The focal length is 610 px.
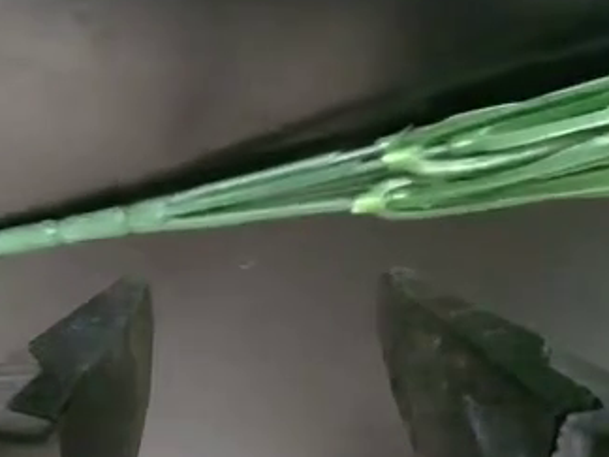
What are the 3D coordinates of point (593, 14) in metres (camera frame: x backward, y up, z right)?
(-0.105, 0.036, 0.047)

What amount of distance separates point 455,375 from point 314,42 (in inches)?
2.34

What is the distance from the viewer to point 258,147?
12.0cm

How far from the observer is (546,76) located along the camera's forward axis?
11.3cm

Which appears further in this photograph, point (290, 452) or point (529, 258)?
point (290, 452)

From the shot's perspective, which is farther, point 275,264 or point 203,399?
point 203,399

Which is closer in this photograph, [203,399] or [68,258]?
[68,258]

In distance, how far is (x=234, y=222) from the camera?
13.2 centimetres

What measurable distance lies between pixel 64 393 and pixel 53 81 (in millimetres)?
68

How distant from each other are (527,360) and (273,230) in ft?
0.229

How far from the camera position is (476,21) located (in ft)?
0.346

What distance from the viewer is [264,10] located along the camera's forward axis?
10.2 centimetres

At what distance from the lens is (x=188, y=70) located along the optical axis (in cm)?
10.8

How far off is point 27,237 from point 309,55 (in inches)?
3.07

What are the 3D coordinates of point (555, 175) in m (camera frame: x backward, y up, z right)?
(-0.113, 0.009, 0.043)

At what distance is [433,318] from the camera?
0.284 ft

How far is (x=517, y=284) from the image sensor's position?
0.482 ft
